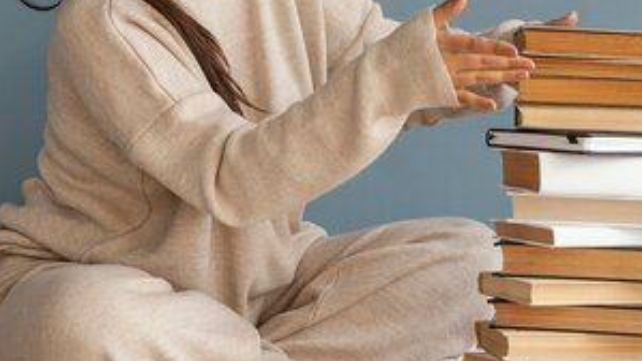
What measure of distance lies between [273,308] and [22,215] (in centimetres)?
33

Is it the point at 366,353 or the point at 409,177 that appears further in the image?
the point at 409,177

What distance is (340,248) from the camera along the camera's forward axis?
227 centimetres

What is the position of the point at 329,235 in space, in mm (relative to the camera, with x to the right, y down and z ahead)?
(12, 75, 2545)

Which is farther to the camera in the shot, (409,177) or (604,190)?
(409,177)

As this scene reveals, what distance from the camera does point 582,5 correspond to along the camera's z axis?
251 centimetres

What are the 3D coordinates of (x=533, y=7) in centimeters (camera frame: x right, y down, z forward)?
(29, -24, 252)

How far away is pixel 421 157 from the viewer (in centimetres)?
254

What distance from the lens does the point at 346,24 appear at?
7.52ft

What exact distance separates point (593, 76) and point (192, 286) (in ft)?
1.87

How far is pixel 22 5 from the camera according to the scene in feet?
8.22

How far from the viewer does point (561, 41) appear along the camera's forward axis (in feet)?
5.92

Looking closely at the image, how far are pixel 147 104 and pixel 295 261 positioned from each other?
0.38 m

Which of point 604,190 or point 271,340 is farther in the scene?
point 271,340

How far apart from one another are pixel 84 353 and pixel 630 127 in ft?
2.02

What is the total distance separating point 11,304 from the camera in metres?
2.09

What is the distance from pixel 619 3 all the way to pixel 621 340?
2.56ft

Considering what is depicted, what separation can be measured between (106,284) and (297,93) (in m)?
0.41

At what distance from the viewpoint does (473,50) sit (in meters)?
1.77

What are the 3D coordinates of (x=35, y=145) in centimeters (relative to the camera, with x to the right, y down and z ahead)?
(-39, -5, 252)

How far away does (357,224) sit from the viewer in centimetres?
255
